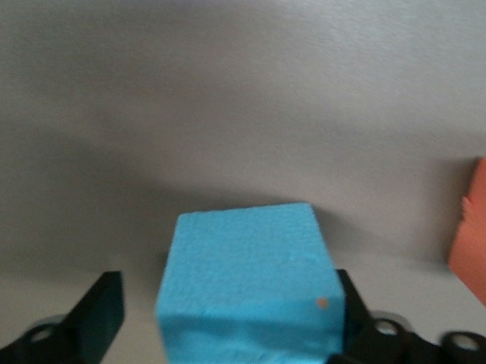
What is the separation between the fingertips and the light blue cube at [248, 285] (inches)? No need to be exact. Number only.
2
